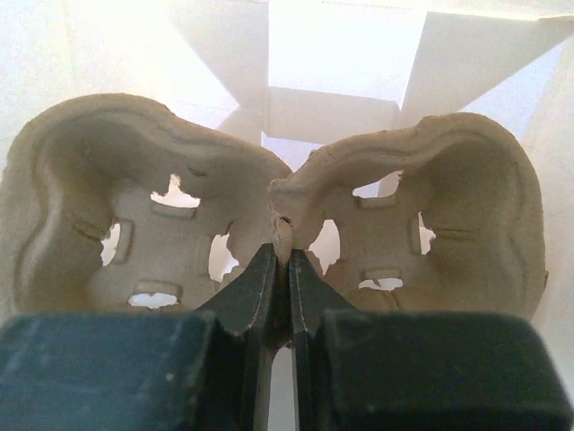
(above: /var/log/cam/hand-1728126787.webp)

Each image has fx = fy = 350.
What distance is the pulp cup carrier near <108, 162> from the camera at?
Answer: 0.153 m.
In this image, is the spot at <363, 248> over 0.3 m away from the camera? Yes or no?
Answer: No.
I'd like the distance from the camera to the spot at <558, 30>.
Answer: 0.239 m.
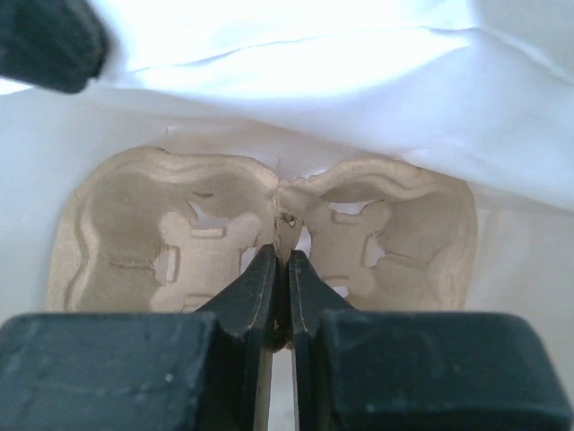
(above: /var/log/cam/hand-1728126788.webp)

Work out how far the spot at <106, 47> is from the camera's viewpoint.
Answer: 0.063 m.
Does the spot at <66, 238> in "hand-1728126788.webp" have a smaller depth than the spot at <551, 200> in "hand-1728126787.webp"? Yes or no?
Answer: Yes.
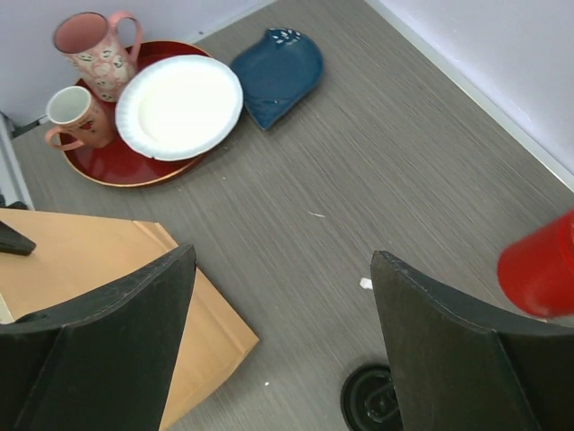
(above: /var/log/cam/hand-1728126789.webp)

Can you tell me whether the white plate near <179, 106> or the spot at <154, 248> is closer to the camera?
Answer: The spot at <154, 248>.
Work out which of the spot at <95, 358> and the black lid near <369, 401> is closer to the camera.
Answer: The spot at <95, 358>.
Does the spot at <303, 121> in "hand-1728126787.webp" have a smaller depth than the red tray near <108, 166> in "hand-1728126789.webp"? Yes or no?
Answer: Yes.
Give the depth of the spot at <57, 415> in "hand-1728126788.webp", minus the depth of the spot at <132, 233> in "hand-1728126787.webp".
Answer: -0.140 m.
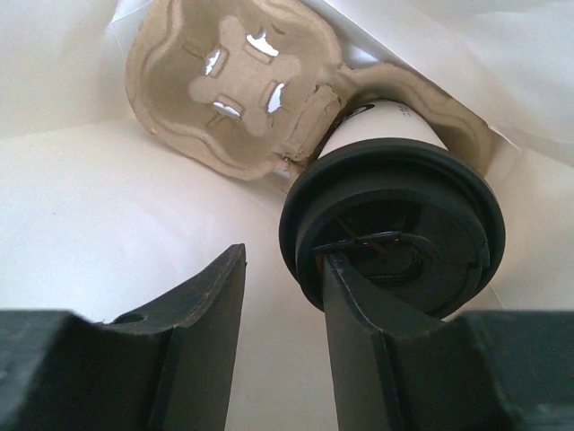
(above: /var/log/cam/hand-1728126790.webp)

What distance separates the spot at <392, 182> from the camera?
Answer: 0.130 m.
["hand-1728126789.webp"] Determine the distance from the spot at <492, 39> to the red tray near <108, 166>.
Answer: 0.638 m.
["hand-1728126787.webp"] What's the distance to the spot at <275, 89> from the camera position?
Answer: 0.268 m.
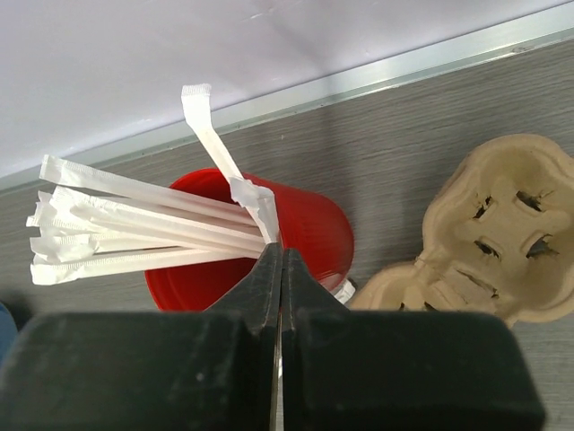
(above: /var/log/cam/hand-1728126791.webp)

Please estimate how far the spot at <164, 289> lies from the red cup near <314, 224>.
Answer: 0.109 m.
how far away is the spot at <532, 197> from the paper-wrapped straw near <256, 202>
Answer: 0.210 m.
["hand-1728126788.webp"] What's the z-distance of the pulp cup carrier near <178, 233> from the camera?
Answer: 0.153 m.
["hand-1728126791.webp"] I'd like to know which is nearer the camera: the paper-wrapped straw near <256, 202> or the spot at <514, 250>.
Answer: The paper-wrapped straw near <256, 202>.
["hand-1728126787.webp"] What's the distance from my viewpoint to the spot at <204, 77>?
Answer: 0.272 m.
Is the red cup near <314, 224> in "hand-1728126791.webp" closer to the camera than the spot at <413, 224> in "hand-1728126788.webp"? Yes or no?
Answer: No.
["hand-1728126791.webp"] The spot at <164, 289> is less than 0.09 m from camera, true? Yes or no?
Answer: No.
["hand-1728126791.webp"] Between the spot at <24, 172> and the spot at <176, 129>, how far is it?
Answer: 0.305 m.
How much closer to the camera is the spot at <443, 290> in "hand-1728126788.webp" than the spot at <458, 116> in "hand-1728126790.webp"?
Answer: 0.083 m.
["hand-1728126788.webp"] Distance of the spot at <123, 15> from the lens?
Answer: 0.061 m.
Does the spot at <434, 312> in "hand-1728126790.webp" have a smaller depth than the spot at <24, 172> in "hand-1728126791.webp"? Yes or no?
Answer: Yes.
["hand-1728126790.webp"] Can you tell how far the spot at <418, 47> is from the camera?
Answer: 0.219 m.
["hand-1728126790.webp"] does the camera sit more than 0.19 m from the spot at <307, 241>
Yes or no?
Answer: No.
